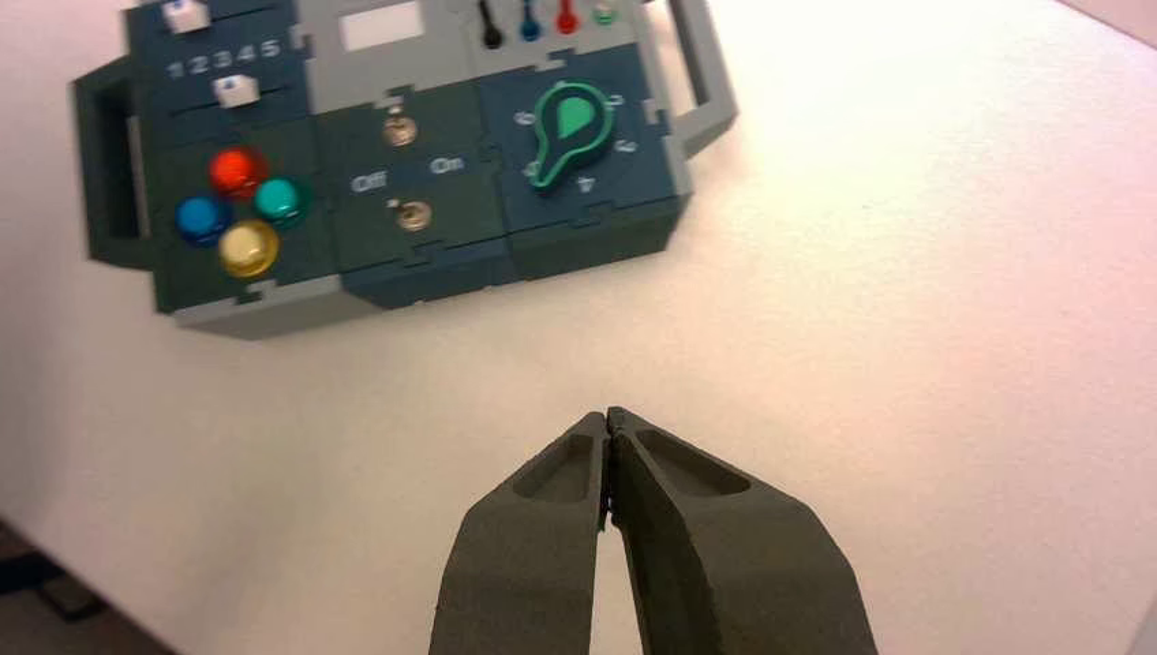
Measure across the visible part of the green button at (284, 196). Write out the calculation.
Real size ≈ 2.4 cm
Edge pixels: (259, 209), (298, 190)
Size in pixels = √((298 − 259)² + (209 − 190)²) = 43 px
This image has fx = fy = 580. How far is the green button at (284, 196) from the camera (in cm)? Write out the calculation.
Distance from the camera = focal length × real size ÷ size in pixels = 580 × 2.4 ÷ 43 = 32.4 cm
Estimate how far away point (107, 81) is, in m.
0.354
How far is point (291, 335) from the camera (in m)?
0.417
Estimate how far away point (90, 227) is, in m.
0.343
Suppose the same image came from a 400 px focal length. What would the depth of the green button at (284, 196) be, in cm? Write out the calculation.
Distance from the camera = focal length × real size ÷ size in pixels = 400 × 2.4 ÷ 43 = 22.3 cm
